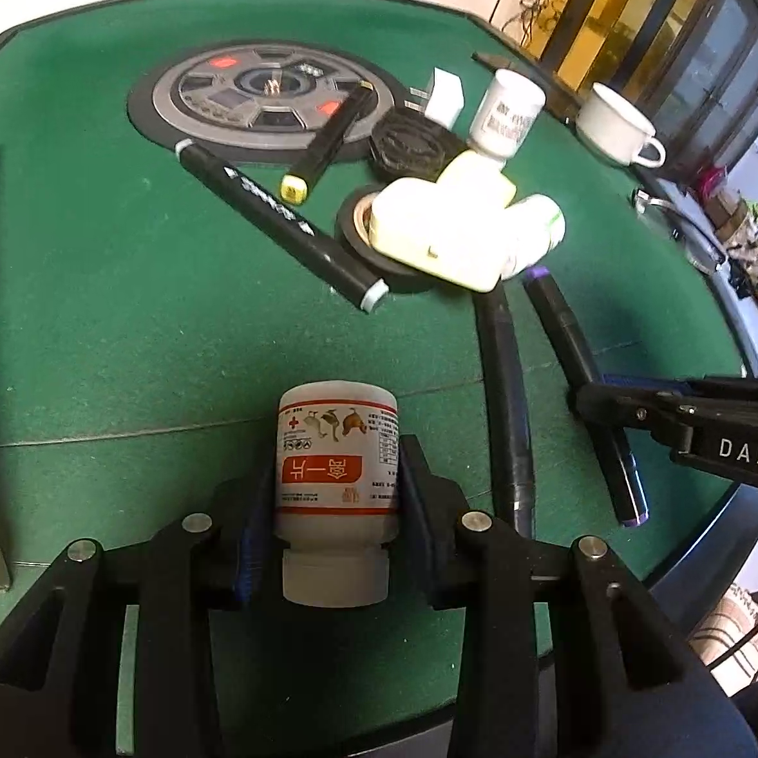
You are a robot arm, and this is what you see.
Question: If a grayscale depth render shows close things white and distant things black, which would be blacker, the tape roll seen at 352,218 or the white pill bottle seen at 338,427?
Answer: the tape roll

Question: Moving the white pill bottle seen at 338,427 and the tape roll only sideways so that one eclipses the other as seen from the camera, which gets eclipsed, the tape roll or the white pill bottle seen at 338,427?
Answer: the tape roll

